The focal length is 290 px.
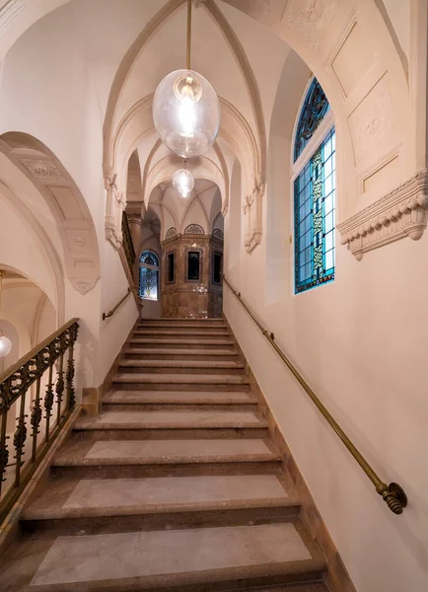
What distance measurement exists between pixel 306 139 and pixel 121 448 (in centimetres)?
334

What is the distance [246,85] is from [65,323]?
10.9 feet

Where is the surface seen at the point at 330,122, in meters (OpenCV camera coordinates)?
(0.93, -1.37, 2.27)

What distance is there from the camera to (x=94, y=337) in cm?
303

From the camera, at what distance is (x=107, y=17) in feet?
8.78

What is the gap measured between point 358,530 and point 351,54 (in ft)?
7.96

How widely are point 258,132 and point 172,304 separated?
6.76 meters

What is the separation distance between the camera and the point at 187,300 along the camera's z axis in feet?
30.3

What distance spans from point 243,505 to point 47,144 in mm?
2880

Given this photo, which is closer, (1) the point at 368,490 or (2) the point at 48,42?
(1) the point at 368,490

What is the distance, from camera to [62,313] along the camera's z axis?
3.18 meters

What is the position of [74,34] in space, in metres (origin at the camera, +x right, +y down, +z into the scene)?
(-1.18, -2.21, 2.42)

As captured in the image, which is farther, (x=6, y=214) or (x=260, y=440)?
(x=6, y=214)

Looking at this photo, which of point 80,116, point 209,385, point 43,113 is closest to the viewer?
point 43,113

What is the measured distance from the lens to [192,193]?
8.82 m

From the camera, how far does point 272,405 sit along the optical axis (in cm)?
280

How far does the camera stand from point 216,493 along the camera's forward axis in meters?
2.06

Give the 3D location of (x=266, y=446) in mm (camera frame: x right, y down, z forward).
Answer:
(474, 1353, 2574)

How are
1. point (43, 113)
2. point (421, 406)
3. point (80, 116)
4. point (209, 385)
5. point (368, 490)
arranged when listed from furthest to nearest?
1. point (209, 385)
2. point (80, 116)
3. point (43, 113)
4. point (368, 490)
5. point (421, 406)

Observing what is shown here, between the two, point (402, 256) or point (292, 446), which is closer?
point (402, 256)

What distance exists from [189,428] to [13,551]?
141 cm

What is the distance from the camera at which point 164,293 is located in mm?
9773

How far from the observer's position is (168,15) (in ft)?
9.21
